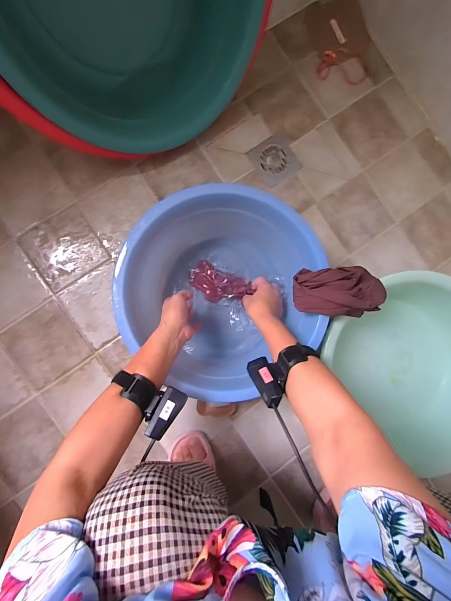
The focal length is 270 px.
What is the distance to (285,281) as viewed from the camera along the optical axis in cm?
58.3

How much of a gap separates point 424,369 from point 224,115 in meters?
0.737

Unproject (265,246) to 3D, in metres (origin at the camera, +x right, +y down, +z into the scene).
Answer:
(0.087, -0.116, 0.590)

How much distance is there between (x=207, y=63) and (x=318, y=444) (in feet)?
2.422

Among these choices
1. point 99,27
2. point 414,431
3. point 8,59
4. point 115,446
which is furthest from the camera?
point 414,431

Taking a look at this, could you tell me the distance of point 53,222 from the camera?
1.945 feet

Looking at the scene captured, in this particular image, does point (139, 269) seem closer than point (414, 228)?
Yes

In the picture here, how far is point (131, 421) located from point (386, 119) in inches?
33.18

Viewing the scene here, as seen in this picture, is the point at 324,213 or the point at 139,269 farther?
the point at 324,213

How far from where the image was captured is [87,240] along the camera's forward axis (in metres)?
0.598

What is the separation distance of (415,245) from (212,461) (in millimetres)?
694

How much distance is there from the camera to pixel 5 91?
412 mm

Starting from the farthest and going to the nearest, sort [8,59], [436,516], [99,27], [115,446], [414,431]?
1. [414,431]
2. [99,27]
3. [8,59]
4. [115,446]
5. [436,516]

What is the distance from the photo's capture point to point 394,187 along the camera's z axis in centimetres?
66.7

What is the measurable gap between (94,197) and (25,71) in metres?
0.221

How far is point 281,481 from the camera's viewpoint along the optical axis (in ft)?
1.968

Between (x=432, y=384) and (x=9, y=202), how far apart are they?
1002mm

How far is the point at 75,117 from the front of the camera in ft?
1.633

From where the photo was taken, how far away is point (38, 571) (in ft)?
0.685

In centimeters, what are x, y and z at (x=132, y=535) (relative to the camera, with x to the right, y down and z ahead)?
(-7.7, 19.6, 22.7)

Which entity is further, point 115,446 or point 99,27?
point 99,27

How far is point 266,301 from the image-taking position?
511 millimetres

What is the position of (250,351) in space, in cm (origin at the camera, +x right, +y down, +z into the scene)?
(5.5, 11.1, 59.4)
